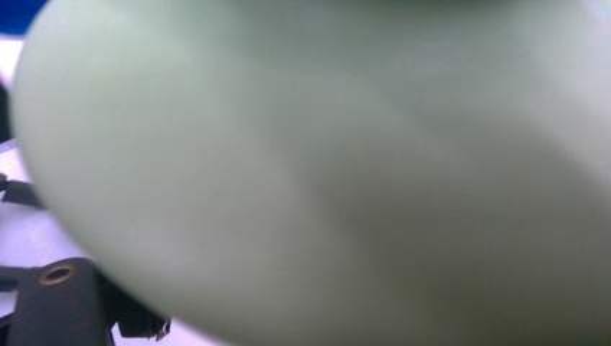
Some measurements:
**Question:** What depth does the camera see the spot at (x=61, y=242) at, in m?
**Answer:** 0.294 meters

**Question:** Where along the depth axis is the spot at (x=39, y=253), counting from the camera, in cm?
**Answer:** 28.6 centimeters

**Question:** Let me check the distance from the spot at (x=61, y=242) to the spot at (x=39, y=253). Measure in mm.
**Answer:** 17 millimeters

